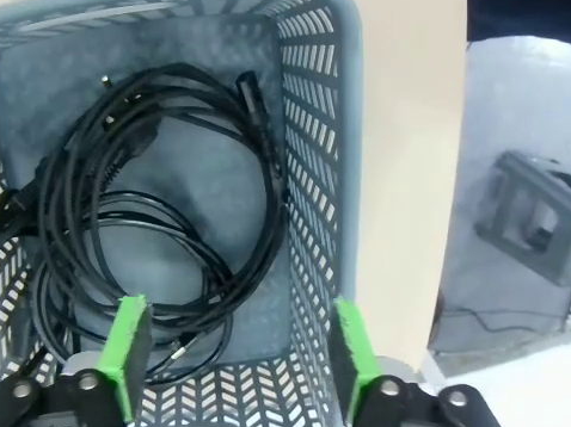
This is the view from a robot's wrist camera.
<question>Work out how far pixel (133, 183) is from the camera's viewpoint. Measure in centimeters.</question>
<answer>Around 28.5 centimeters</answer>
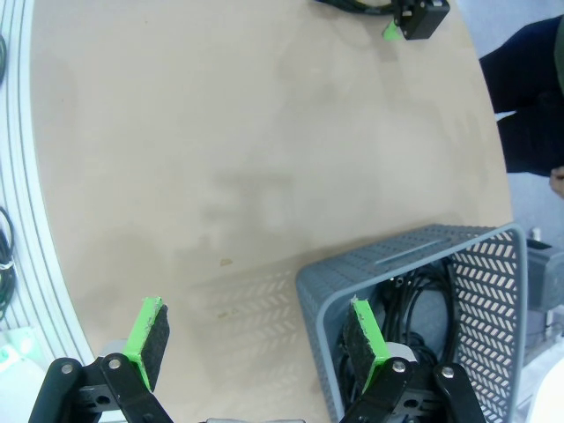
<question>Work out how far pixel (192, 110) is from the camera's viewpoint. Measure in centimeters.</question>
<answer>Around 31.6 centimeters</answer>
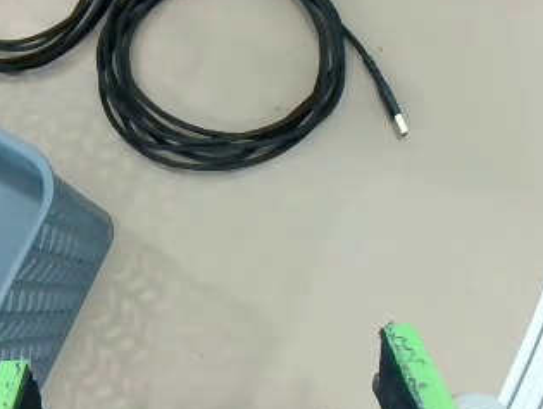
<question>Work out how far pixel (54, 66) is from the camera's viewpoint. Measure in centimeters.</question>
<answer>Around 41.9 centimeters</answer>
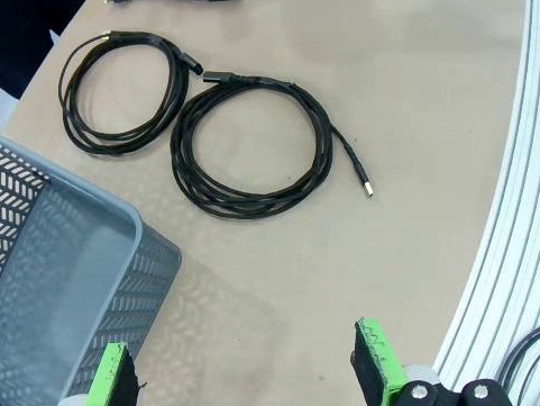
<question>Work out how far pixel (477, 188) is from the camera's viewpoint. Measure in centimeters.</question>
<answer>Around 41.2 centimeters</answer>
